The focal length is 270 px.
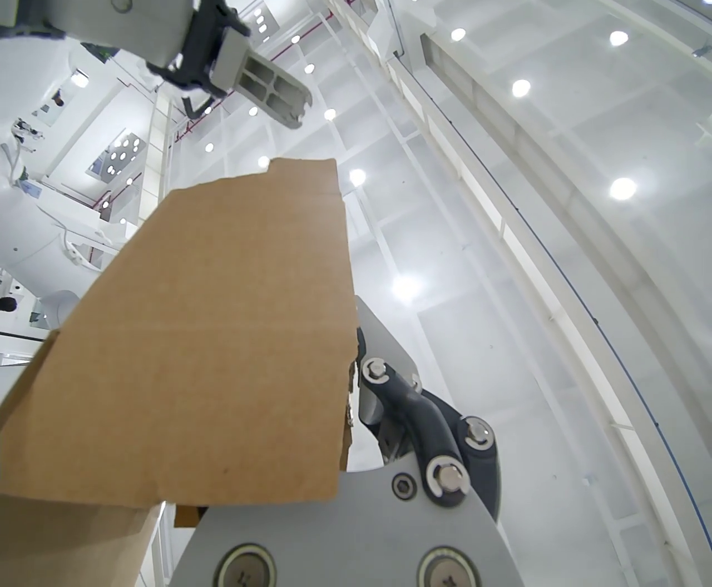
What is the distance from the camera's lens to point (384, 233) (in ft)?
18.247

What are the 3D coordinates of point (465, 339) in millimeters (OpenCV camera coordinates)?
(2030, 663, 4508)

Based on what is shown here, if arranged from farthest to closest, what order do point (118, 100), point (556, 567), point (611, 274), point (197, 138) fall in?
point (197, 138) > point (118, 100) > point (611, 274) > point (556, 567)

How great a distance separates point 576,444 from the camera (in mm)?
3043

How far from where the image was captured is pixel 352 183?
6.102m

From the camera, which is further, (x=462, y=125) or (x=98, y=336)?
(x=462, y=125)

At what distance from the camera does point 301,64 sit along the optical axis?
7.132 meters

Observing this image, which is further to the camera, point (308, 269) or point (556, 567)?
point (556, 567)

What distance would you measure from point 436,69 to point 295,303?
25.720 ft

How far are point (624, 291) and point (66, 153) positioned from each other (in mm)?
11563

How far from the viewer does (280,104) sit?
0.122 metres

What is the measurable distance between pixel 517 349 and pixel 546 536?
245.8 cm

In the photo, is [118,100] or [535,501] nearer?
[535,501]

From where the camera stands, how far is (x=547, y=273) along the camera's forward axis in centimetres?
385.4

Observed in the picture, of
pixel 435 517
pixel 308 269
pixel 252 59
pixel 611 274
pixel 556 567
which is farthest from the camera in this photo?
pixel 611 274

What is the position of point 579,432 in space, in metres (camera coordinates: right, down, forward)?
(2.930, 1.652, 3.154)

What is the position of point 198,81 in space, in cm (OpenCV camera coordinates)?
(-7.2, -10.6, 12.2)

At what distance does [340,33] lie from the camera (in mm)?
6814

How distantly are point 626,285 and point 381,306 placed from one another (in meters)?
3.670

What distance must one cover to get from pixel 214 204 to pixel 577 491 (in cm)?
453.7

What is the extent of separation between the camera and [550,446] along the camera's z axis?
3197mm

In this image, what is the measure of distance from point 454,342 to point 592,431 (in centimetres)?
210.5

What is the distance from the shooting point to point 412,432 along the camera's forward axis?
0.072 m
